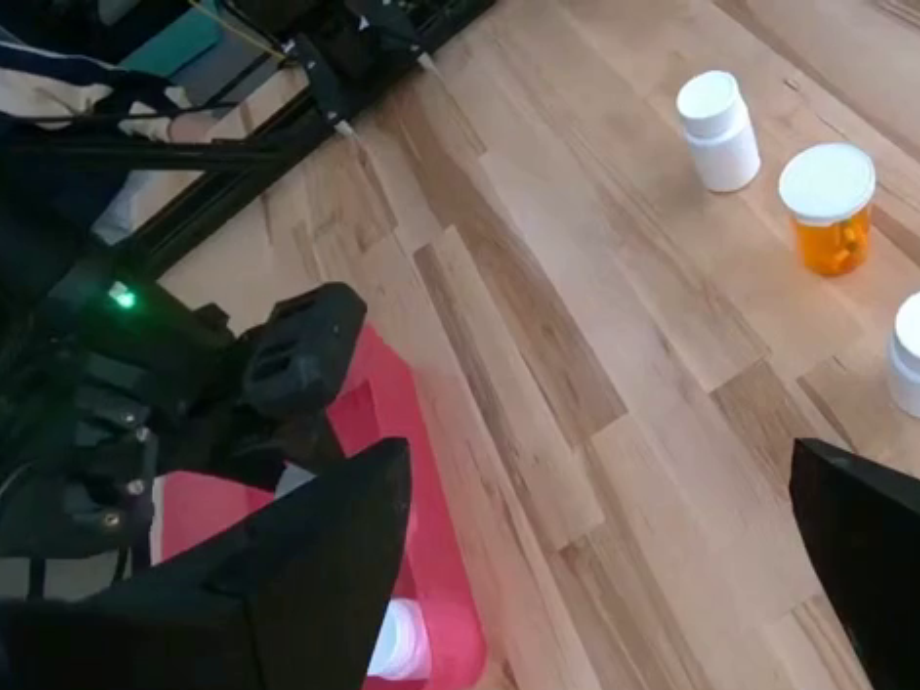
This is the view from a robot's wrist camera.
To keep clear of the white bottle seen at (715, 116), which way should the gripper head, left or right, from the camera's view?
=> Left
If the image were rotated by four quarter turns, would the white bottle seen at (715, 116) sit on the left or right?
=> Right
